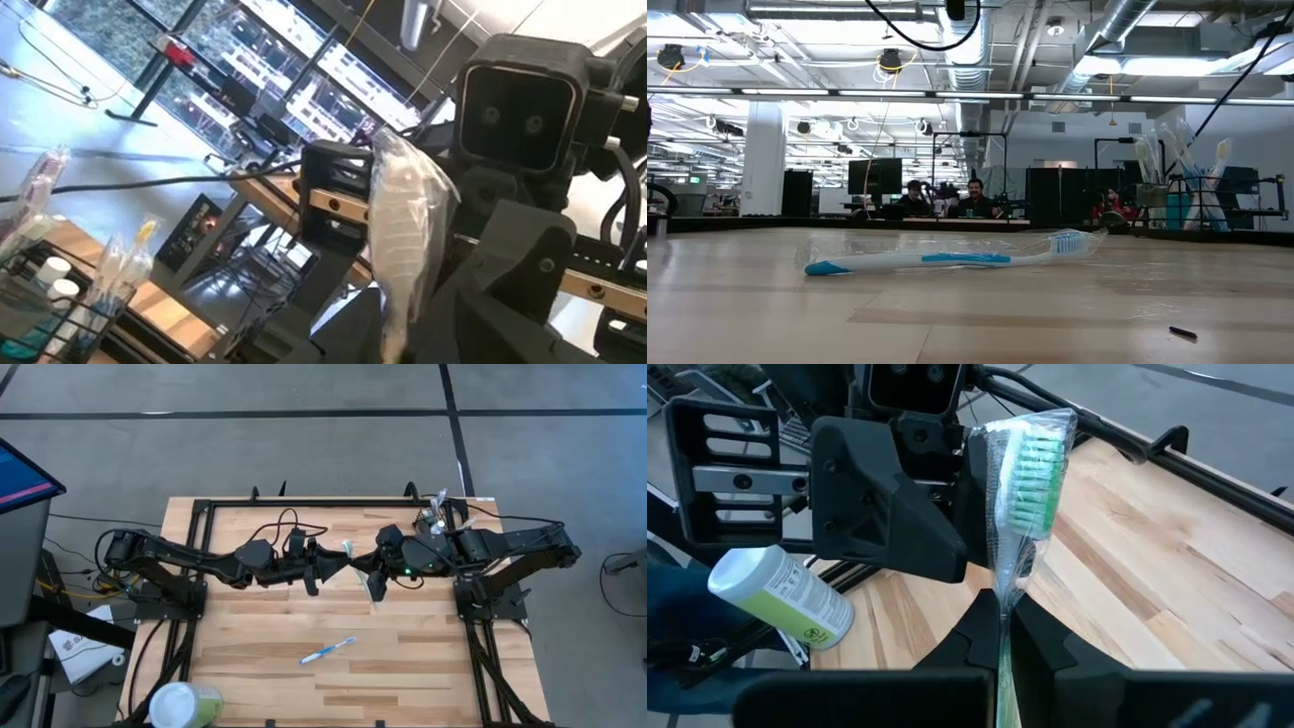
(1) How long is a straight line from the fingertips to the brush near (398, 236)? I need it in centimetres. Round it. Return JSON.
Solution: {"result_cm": 2}
